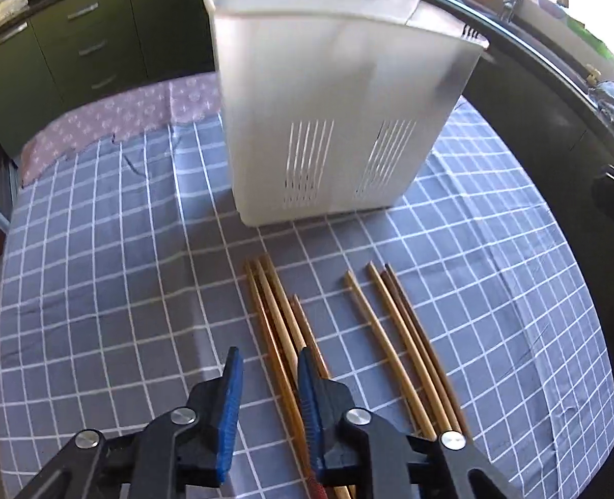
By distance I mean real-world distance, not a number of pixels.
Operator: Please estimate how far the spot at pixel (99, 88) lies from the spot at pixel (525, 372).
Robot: 1866 millimetres.
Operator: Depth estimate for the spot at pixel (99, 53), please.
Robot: 1059 millimetres.
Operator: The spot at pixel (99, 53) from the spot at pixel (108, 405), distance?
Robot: 1657 millimetres.
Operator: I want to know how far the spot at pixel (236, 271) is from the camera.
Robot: 212 millimetres.
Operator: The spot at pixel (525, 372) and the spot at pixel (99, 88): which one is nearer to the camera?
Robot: The spot at pixel (525, 372).
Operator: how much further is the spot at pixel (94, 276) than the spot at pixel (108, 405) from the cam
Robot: 42 millimetres.
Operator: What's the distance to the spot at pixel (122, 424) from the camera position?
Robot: 148 millimetres.
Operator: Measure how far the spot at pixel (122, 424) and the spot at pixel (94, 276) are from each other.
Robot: 111 millimetres.
